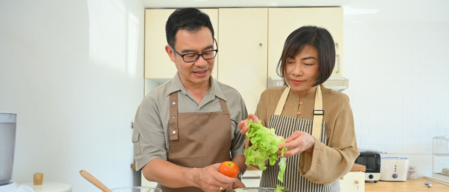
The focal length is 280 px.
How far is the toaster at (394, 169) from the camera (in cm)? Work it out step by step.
Opposite edges: (380, 169), (408, 169)
Real span ≈ 31.4 cm
Span in the image = 408 − 380 = 28 px
Distance = focal length × real span / span in the image = 280 × 31.4 / 28 = 314.0 cm
